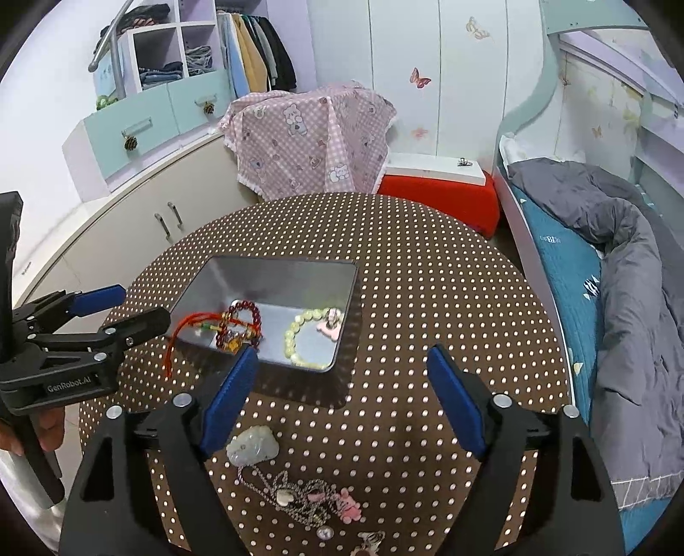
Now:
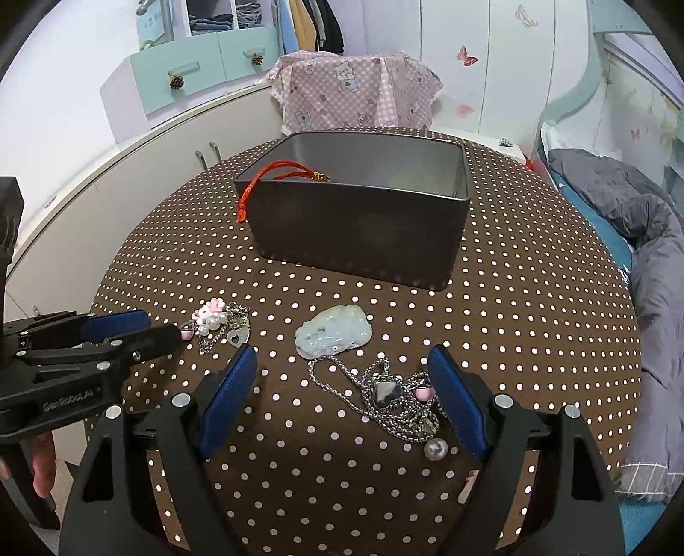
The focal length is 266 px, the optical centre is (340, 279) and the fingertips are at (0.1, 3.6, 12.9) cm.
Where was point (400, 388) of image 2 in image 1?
[294, 495]
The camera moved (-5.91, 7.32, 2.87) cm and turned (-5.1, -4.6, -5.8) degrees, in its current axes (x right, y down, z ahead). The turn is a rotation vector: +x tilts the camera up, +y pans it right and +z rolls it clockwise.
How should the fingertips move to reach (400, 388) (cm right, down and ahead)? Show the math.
Match in image 1: (294, 495)
Lens distortion: too large to triangulate
Estimated depth: about 11.2 cm
Right of the camera: about 2.7 cm
Down from the camera: about 5.0 cm
From the fingertips = (right, down, depth) - fingertips = (2.7, 5.0, 11.2) - (0.1, 3.6, 12.9) = (2.6, 1.4, -1.7) cm
Would closing now pinch that exact spot? maybe
